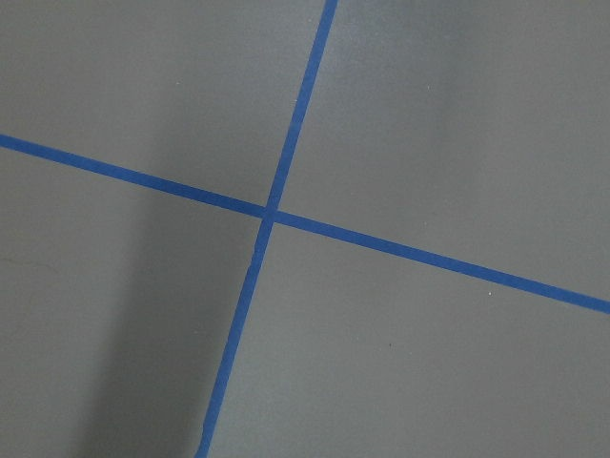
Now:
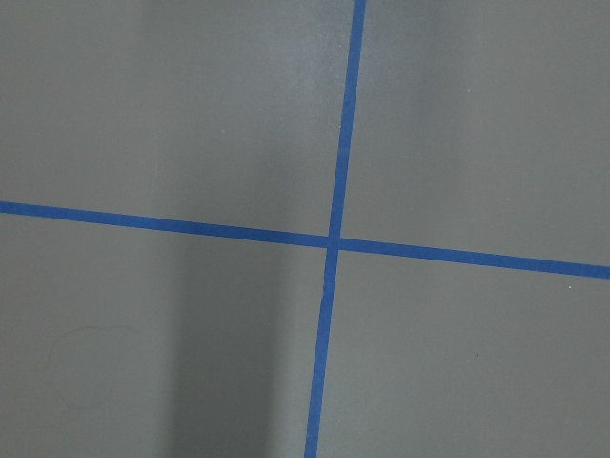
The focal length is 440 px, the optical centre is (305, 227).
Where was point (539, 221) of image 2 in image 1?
[472, 227]
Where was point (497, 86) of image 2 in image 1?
[454, 88]
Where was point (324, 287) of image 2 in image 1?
[253, 257]
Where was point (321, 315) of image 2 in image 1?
[245, 283]
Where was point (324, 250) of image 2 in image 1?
[259, 220]
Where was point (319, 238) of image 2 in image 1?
[257, 207]
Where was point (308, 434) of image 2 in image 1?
[212, 399]
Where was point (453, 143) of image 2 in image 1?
[403, 136]
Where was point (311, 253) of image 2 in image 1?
[245, 220]
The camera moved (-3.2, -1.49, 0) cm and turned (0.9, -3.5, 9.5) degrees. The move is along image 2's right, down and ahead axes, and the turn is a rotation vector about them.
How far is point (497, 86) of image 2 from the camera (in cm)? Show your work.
Match in image 1: (454, 88)
Lens distortion: small
Corrected for the turn = (454, 88) rotated by (-0.9, 3.5, -9.5) degrees = (459, 67)
Disparity in x = 459 − 497 = -38 px
Pixels from centre = 459 − 305 = 154 px
Depth = (focal length × move right − pixels from centre × move ahead) / disparity = (440 × (-3.2) − 154 × 0) / (-38) = (-1408 − 0) / (-38) = -1408 / (-38) = 37.1 cm
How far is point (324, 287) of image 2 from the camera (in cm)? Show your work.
Match in image 1: (253, 257)
Lens distortion: small
Corrected for the turn = (253, 257) rotated by (-0.9, 3.5, -9.5) degrees = (286, 270)
Disparity in x = 286 − 324 = -38 px
Pixels from centre = 286 − 305 = -19 px
Depth = (focal length × move right − pixels from centre × move ahead) / disparity = (440 × (-3.2) − (-19) × 0) / (-38) = (-1408 − 0) / (-38) = -1408 / (-38) = 37.1 cm
